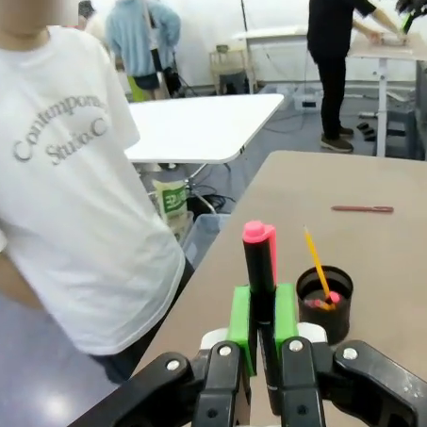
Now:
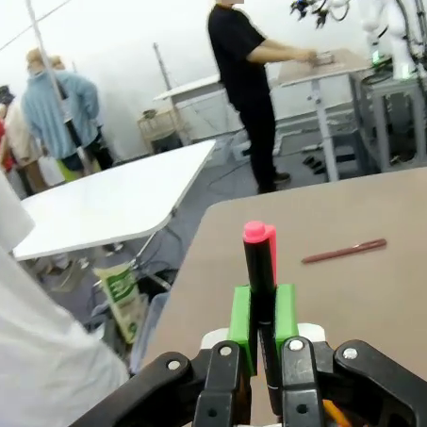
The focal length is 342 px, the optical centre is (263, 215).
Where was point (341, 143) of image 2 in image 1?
[395, 119]
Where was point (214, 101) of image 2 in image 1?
[287, 50]
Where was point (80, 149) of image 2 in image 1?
[159, 74]
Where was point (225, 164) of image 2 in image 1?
[285, 110]
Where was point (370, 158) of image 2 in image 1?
[419, 139]
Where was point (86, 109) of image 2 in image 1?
[167, 37]
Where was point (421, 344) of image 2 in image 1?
[393, 278]
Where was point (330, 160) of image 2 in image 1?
[381, 132]
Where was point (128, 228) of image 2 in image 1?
[205, 155]
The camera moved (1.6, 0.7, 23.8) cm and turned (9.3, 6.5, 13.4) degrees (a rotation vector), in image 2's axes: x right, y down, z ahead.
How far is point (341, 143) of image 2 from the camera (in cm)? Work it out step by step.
Match in image 1: (395, 119)
Lens distortion: too large to triangulate
Estimated depth ≈ 257.0 cm
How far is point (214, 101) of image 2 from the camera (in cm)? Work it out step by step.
Match in image 1: (287, 50)
Lens distortion: too large to triangulate
Estimated depth ≈ 384.8 cm
